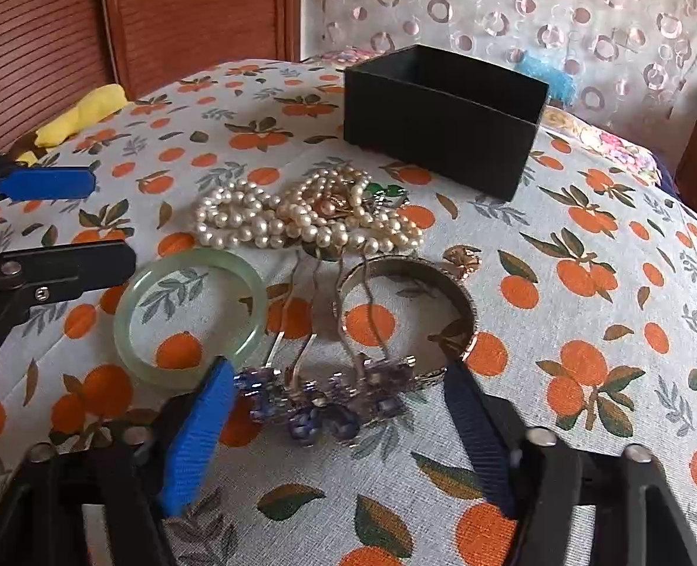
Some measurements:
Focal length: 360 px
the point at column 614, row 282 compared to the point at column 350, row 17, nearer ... The point at column 614, row 282.
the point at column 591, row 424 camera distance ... 0.12 m.
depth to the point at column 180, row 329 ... 0.14 m.
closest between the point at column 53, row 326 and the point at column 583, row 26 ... The point at column 53, row 326.
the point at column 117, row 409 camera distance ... 0.12 m.
